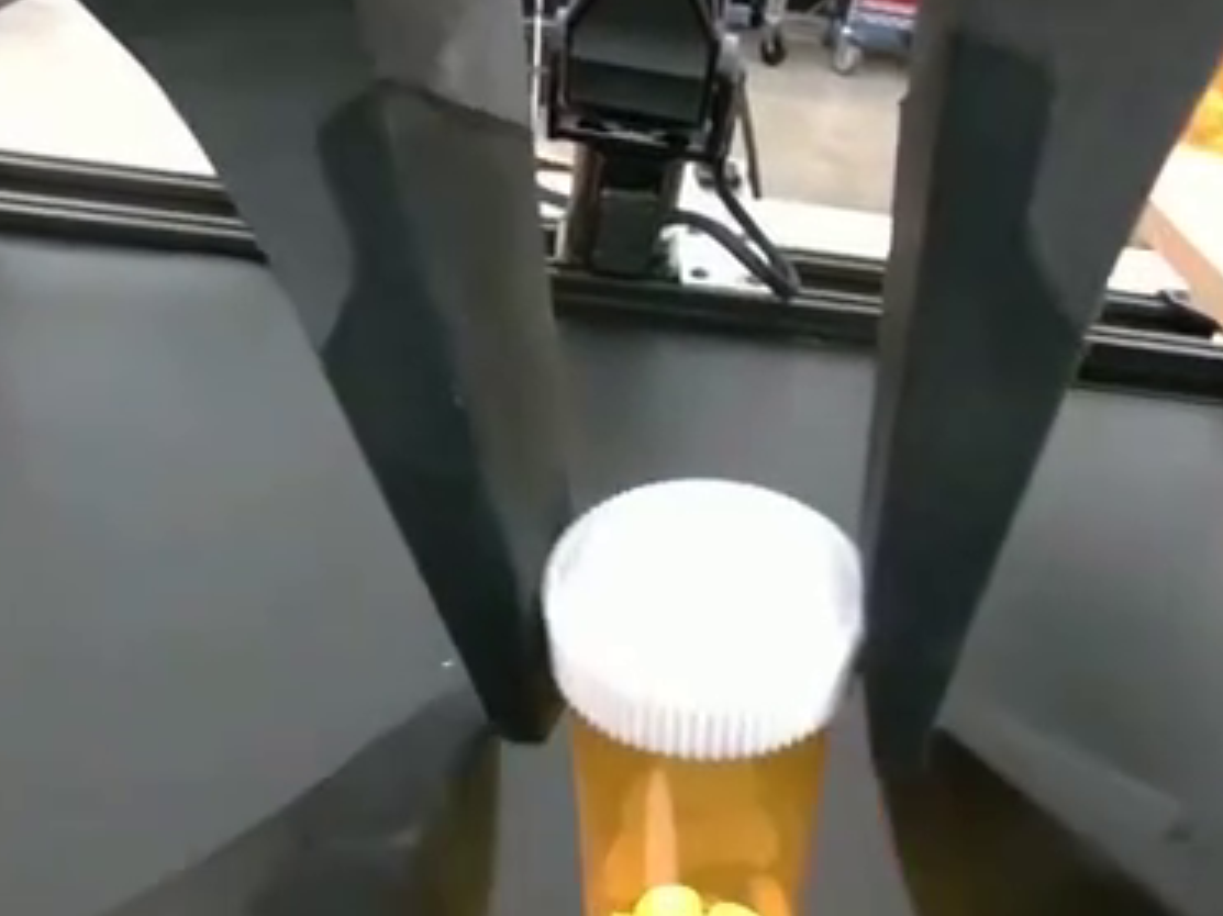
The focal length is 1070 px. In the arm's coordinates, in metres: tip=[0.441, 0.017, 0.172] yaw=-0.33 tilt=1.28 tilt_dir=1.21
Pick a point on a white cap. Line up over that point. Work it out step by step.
White cap: pixel (700, 578)
Where the gripper would land: (688, 712)
Error right in the picture ≈ -0.005 m
Error up in the picture ≈ -0.010 m, ignoring height (the point only appears above the landing spot because of the viewpoint)
Picture right, in the arm's axes = (cos(yaw), sin(yaw)) = (cos(-0.33), sin(-0.33)) = (0.946, -0.324)
Picture up, in the arm's axes = (-sin(yaw), cos(yaw)) = (0.324, 0.946)
Move = error right · picture right + error up · picture up = -0.005 · (0.946, -0.324) + (-0.010) · (0.324, 0.946) = (-0.008, -0.008) m
New position = tip + move = (0.441, 0.017) + (-0.008, -0.008) = (0.433, 0.009) m
Length of the move = √((-0.008)² + (-0.008)²) = 0.011 m
Lined up to begin with (within 0.02 m)? 0.011 < 0.02, so yes
